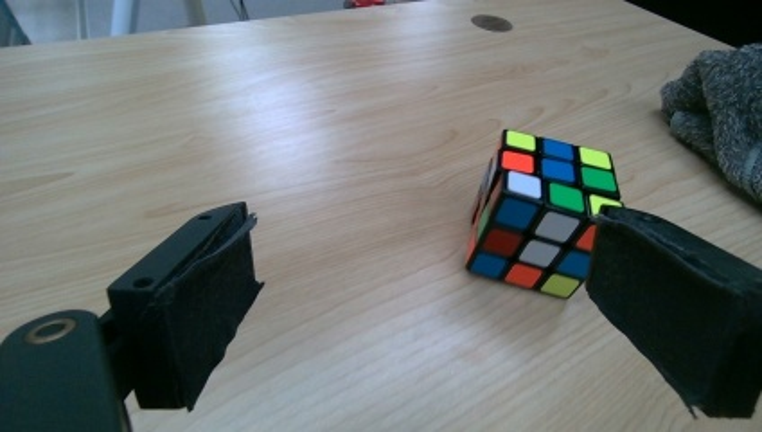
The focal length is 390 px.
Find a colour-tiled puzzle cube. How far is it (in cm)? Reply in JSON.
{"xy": [549, 184], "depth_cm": 17.2}
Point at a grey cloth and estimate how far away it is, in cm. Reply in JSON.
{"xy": [712, 98], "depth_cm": 27.9}
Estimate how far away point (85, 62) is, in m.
0.32
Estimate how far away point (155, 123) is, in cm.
27.2
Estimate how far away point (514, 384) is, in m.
0.17
